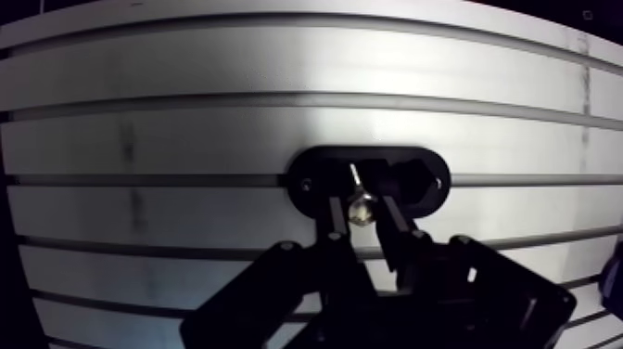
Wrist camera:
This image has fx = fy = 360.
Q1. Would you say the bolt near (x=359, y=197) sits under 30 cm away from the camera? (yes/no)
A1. Yes

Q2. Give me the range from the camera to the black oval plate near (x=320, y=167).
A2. It's about 21.0 cm away.

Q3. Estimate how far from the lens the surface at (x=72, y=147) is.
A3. It's 21.1 cm away.

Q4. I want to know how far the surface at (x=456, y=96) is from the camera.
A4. About 21.2 cm from the camera.

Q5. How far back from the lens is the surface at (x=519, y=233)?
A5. Around 23.4 cm.

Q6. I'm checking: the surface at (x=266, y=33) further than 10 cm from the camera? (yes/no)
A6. Yes

